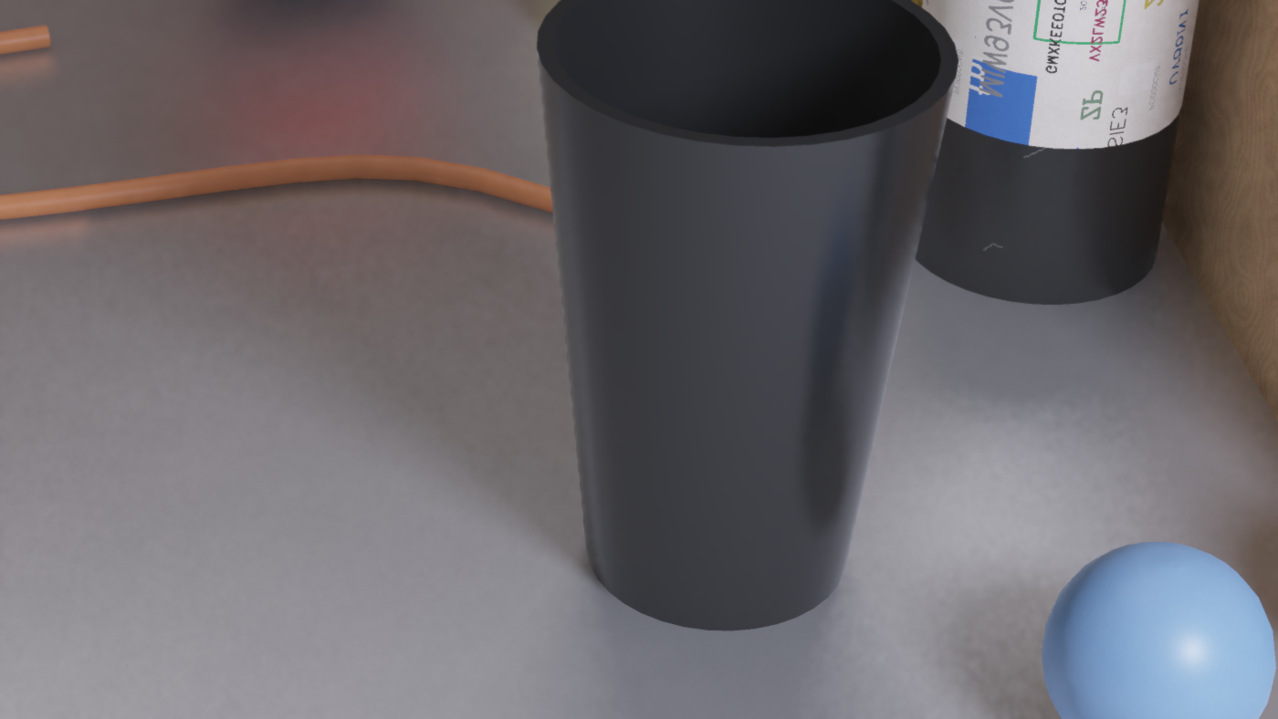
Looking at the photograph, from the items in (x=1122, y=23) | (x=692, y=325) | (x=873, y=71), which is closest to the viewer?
(x=692, y=325)

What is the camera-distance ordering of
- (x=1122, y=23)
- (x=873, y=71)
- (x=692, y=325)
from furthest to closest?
(x=1122, y=23)
(x=873, y=71)
(x=692, y=325)

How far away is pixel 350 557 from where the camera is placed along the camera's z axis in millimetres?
501

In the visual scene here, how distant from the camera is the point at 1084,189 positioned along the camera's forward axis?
0.571 m

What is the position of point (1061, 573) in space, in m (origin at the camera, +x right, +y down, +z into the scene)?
(0.082, 0.041, 0.504)

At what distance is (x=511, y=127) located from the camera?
2.131 ft

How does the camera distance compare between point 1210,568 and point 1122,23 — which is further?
point 1122,23

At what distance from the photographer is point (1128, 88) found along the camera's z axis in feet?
1.836

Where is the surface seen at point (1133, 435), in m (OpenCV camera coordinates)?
(0.103, 0.016, 0.544)

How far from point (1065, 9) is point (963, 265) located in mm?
69

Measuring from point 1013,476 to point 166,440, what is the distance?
0.173 metres

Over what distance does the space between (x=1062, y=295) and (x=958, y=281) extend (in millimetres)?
24

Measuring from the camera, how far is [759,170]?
420 mm

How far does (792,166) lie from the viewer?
1.379ft

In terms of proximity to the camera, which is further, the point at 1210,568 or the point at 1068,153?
the point at 1068,153

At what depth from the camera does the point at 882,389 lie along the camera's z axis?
18.59 inches

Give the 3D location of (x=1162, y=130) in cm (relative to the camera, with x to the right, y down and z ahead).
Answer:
(11.6, -5.1, 57.5)

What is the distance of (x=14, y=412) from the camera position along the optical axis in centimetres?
53.8

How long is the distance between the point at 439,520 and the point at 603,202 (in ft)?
0.331

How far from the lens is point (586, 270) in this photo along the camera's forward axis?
450 millimetres

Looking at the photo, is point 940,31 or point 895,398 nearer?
point 940,31

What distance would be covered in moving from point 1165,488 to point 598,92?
0.484 ft

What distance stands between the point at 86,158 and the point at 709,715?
0.247 metres
